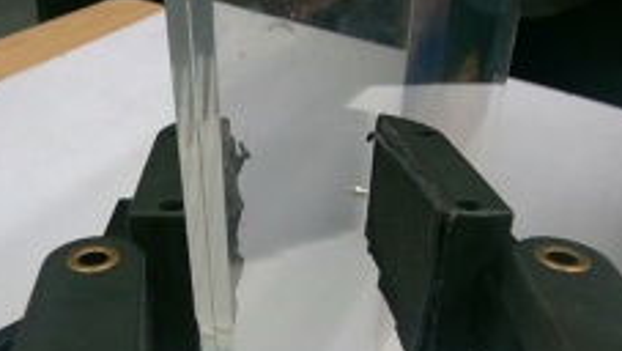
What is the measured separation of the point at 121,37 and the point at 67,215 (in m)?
0.258

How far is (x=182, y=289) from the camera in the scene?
0.083 metres

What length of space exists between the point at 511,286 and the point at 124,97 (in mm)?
389

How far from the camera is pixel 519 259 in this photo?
79 millimetres

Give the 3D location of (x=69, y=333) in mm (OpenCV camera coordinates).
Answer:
(-25, 17, 60)

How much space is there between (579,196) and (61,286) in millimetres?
385

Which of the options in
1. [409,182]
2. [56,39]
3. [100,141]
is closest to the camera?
[409,182]

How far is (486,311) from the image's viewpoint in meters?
0.087

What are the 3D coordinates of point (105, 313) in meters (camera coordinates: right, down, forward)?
(-0.023, 0.015, 0.063)

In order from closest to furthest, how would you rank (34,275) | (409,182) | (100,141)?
(409,182)
(34,275)
(100,141)

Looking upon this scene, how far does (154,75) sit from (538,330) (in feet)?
1.419

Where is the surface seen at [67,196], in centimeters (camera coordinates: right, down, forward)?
(-13.7, 1.1, 32.3)

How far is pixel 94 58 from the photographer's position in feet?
1.564

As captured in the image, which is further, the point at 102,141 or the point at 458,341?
the point at 102,141

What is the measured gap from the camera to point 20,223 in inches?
11.77

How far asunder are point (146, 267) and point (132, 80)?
39.6 centimetres

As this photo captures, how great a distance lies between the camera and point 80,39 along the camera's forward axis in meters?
0.547

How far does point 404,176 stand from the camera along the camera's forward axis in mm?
97

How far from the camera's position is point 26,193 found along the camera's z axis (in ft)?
1.047

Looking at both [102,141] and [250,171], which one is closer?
[250,171]

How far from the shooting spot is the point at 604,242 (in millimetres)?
359

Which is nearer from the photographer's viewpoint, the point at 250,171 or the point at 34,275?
the point at 250,171

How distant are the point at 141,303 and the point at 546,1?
0.710 feet
